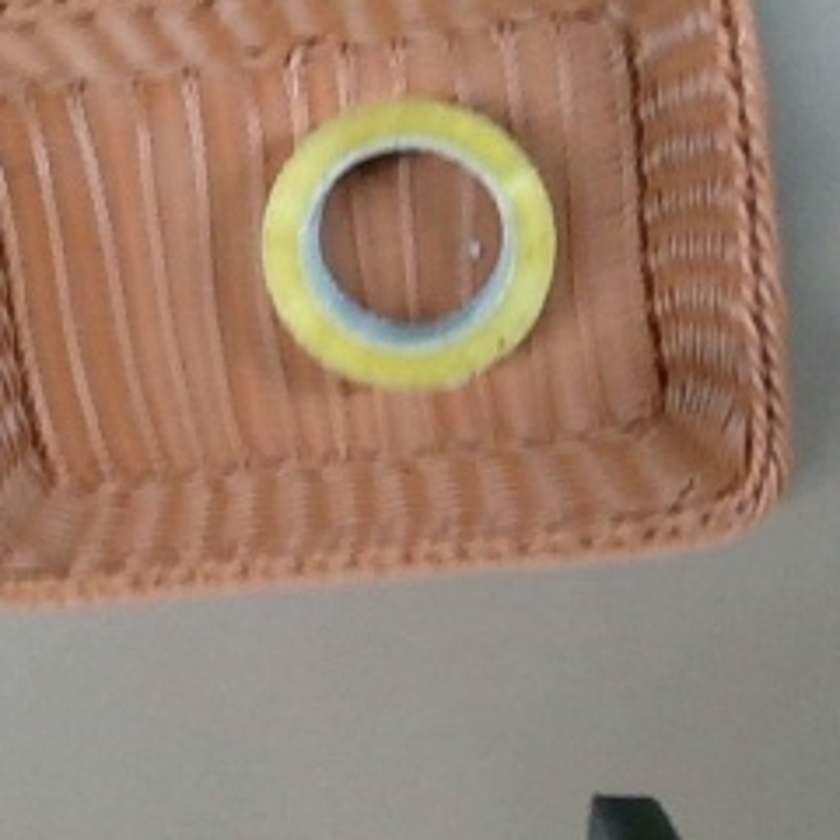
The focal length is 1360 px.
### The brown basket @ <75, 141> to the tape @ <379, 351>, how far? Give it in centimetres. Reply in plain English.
The distance of the brown basket @ <75, 141> from the tape @ <379, 351> is about 16.1 centimetres.

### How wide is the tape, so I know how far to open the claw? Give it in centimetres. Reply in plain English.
The true width of the tape is 11.2 centimetres.

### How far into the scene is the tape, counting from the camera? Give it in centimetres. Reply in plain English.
From where the picture was taken, the tape is about 53.8 centimetres away.

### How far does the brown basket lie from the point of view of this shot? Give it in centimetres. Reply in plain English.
The range from the camera to the brown basket is 57.9 centimetres.

